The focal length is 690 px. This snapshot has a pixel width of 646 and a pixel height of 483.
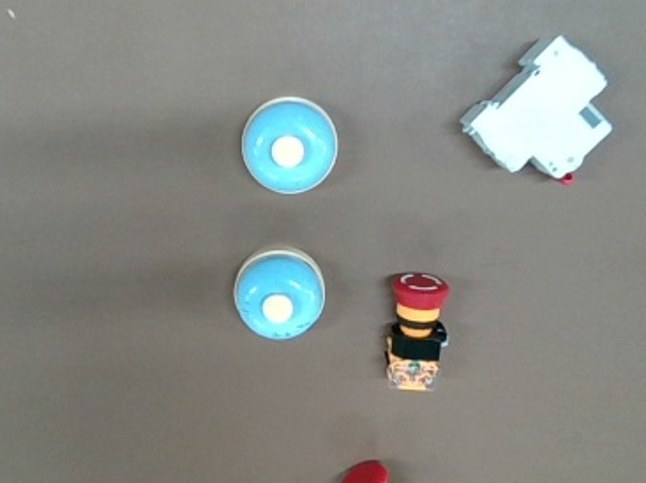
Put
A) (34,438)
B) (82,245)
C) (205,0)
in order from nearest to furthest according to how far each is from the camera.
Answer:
(205,0)
(82,245)
(34,438)

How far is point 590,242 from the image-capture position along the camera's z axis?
47.8 centimetres

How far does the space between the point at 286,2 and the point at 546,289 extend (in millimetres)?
264

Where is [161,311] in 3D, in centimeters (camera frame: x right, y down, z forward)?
(-11.7, 5.1, 48.9)

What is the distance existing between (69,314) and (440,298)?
26.5cm

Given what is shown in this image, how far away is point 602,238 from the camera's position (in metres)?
0.48

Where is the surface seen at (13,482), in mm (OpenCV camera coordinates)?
(-246, 192, 524)

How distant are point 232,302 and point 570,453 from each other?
10.96 inches

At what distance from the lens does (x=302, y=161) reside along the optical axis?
1.461 feet

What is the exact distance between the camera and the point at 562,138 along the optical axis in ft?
1.41

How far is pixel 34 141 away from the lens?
18.04 inches

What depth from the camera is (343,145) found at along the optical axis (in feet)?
1.52

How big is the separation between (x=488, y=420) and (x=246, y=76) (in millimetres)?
304

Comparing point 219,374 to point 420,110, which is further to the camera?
point 219,374

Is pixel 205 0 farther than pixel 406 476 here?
No

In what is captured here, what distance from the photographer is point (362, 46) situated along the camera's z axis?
446mm

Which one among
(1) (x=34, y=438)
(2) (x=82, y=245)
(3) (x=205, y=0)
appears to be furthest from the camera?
(1) (x=34, y=438)

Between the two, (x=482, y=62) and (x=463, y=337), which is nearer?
(x=482, y=62)

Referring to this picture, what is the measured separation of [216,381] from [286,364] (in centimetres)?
5.5

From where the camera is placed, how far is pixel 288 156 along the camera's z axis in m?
0.44

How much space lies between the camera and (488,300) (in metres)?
0.49

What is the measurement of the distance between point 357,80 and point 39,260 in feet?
0.84

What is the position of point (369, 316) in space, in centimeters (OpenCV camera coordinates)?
(3.3, 5.4, 49.1)
